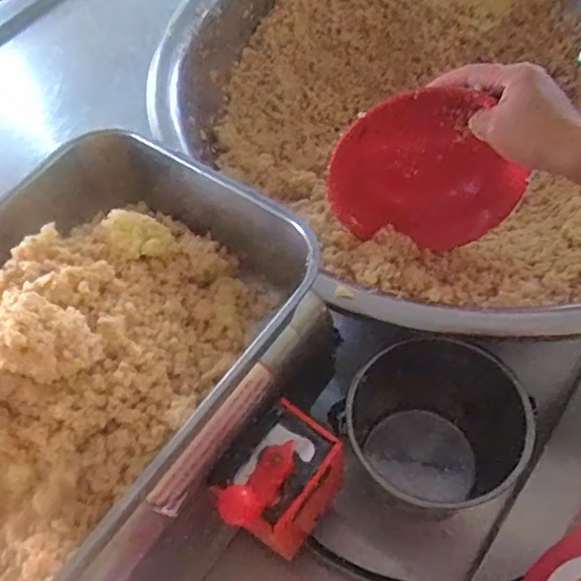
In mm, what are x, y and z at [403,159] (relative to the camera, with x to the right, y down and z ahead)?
(106, -123, 570)

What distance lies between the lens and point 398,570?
56.6 cm

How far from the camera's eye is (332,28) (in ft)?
2.559

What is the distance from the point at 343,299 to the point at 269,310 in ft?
0.248

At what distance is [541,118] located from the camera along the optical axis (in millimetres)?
460

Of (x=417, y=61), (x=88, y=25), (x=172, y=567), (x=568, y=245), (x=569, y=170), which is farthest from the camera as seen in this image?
(x=88, y=25)

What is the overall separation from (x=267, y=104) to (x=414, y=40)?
21.4cm

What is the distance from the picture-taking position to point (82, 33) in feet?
3.053

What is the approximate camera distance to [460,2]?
75.5 centimetres

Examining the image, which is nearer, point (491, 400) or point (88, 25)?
point (491, 400)

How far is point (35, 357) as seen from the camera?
0.292 metres

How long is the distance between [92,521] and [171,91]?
0.432 metres

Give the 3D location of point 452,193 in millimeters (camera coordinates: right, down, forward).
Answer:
(154, -92, 575)

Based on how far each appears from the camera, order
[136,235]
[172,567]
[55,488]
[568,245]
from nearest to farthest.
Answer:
[55,488] → [136,235] → [172,567] → [568,245]

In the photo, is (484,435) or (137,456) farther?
(484,435)

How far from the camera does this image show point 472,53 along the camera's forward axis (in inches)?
30.78

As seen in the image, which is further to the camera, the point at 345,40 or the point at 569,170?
the point at 345,40

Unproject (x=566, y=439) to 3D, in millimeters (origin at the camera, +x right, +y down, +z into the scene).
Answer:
(261, 142, 565)

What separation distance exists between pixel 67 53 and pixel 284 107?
0.407 meters

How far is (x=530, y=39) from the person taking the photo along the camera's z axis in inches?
30.68

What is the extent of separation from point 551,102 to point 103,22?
0.729 metres

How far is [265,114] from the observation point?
73.9 cm

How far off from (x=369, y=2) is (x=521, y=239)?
38.3 centimetres
